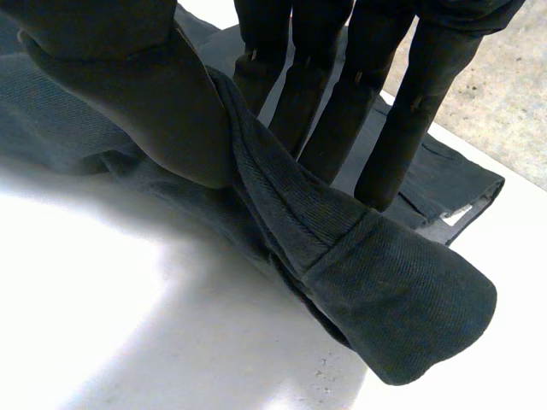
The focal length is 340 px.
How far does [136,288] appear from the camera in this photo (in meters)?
0.16

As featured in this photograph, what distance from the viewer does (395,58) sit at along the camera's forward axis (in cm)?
60.3

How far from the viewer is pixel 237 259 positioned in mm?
184

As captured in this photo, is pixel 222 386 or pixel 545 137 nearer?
pixel 222 386

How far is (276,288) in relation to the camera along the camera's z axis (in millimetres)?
182

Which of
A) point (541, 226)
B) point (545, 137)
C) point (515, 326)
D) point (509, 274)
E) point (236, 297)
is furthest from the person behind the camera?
point (545, 137)

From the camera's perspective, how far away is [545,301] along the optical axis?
278 millimetres

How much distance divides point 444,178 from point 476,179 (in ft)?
0.10

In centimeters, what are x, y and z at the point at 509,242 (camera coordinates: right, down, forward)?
(24.2, 4.0, 33.7)

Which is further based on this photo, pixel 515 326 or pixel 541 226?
pixel 541 226

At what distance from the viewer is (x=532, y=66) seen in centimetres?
50.4

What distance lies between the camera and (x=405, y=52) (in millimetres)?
593

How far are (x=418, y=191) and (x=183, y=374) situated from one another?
0.839 feet

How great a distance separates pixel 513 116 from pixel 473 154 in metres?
0.09

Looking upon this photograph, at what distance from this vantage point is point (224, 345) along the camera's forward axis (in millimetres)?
152

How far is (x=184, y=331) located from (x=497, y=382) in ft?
0.59

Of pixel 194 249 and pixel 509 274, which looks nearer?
pixel 194 249

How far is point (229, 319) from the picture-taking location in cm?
16.1

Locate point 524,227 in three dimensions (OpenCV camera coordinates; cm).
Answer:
(29.2, 2.9, 38.3)

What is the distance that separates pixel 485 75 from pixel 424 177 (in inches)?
13.25

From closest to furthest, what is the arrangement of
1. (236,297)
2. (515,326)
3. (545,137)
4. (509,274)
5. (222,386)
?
(222,386), (236,297), (515,326), (509,274), (545,137)

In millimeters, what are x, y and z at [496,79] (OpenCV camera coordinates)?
(362, -196, 534)

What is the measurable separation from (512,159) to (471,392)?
511 mm
